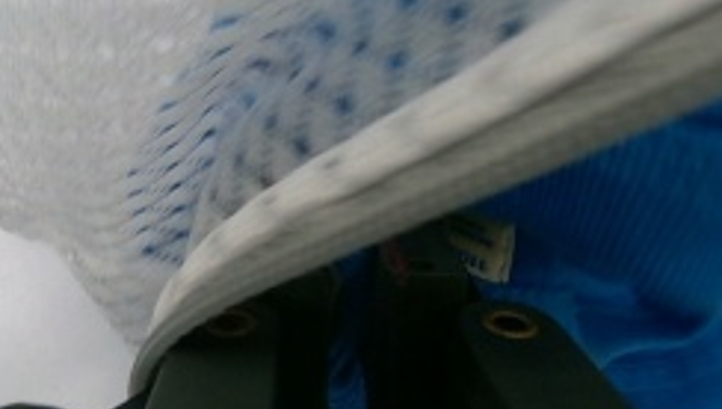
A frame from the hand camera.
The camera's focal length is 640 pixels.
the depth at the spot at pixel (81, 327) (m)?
0.161 metres
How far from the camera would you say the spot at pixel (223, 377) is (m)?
0.063 metres
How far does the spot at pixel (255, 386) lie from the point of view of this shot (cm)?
6.2 centimetres
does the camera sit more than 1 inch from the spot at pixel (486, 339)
yes
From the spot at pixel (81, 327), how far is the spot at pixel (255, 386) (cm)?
11.8 centimetres
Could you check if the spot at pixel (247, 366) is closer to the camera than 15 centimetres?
yes
